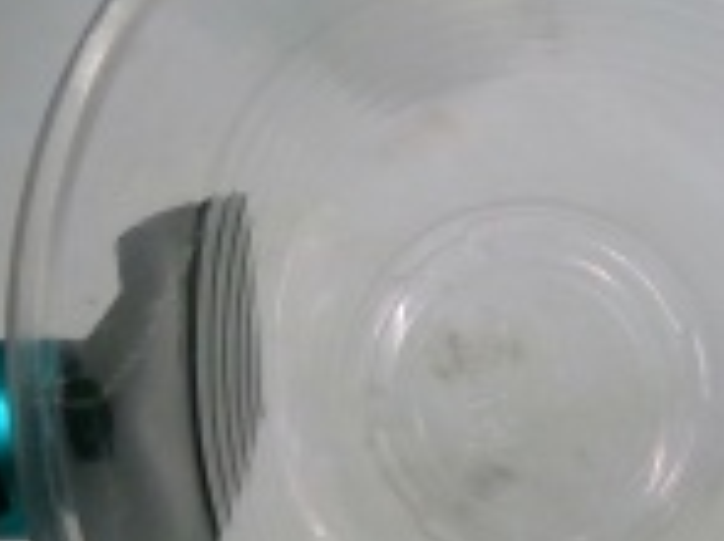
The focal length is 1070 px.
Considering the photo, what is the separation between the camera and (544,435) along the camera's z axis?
12.5 cm

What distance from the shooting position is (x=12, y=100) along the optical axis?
1.080 ft

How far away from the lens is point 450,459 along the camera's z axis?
0.125 metres

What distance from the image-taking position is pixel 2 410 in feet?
0.269

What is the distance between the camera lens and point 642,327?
13.1cm

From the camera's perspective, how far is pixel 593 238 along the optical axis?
135 mm

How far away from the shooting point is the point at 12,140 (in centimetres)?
32.0

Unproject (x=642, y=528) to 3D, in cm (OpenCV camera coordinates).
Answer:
(3.2, 3.0, 12.2)

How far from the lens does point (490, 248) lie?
5.33 inches

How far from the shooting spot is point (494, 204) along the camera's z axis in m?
0.137
